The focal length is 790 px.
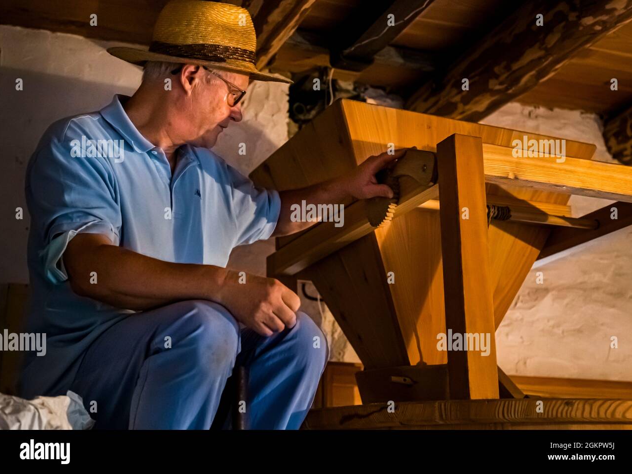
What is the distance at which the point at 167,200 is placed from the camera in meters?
1.77

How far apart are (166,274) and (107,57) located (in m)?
1.60

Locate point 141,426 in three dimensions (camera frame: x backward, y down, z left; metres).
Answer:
(-1.33, 0.32, 0.30)

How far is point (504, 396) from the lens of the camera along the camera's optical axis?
79.6 inches

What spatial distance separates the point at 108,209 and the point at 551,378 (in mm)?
2081

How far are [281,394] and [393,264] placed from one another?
719 millimetres

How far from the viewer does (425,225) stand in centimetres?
224

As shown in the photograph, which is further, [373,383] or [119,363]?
[373,383]

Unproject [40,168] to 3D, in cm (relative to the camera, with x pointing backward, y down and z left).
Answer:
(-160, -14, 56)

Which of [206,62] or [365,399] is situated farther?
[365,399]

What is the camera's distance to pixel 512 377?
299cm

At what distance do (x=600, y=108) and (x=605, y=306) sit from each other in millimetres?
884

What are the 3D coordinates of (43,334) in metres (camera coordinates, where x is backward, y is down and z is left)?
(-1.57, 0.19, 0.54)

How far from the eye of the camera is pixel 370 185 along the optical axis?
1.89 meters

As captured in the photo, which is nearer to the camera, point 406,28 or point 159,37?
point 159,37

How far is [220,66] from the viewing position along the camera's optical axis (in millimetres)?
1876

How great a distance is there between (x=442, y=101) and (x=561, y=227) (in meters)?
0.76

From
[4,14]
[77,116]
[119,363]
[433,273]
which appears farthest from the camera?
[4,14]

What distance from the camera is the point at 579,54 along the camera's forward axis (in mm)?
2926

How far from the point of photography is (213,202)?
1877 millimetres

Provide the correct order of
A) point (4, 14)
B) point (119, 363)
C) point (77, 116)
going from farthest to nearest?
point (4, 14), point (77, 116), point (119, 363)

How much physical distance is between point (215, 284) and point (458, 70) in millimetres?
1810

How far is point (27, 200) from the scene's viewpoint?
5.41ft
